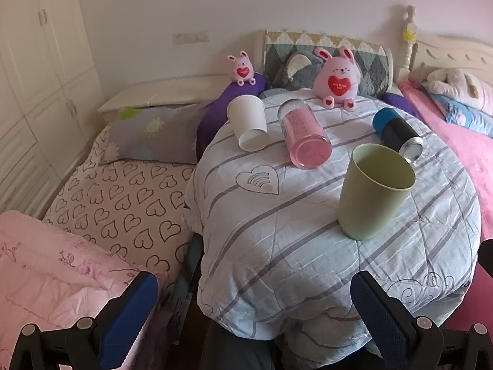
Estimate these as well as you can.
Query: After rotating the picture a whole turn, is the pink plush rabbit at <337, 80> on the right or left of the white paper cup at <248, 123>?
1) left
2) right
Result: 2) right
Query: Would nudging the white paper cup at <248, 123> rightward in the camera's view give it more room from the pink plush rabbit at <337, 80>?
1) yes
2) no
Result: 2) no
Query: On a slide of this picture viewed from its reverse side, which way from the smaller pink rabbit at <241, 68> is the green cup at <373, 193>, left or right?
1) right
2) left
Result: 2) left
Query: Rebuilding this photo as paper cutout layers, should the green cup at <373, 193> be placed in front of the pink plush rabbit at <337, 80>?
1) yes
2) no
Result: 1) yes
